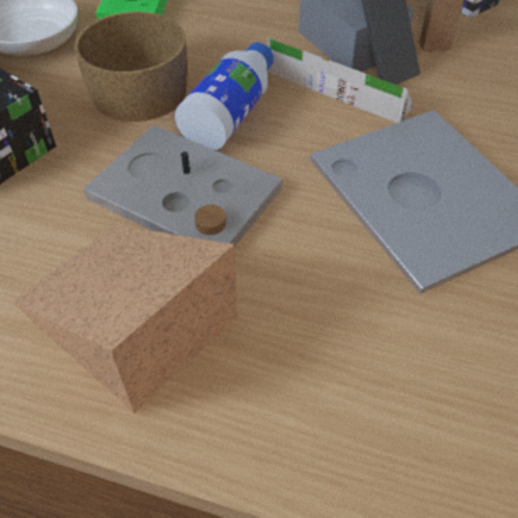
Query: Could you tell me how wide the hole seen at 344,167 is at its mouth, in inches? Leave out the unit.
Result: 0.9
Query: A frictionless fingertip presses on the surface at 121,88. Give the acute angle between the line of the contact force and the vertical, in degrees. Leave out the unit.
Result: 88
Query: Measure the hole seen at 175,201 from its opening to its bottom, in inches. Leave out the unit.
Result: 0.3
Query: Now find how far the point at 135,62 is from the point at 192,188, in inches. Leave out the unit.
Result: 8.3
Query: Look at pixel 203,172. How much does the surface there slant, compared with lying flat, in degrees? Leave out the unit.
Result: 0
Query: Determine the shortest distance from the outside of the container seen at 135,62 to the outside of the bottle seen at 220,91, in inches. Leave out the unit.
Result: 0.9
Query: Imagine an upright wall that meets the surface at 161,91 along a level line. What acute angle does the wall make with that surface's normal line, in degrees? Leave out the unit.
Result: 86
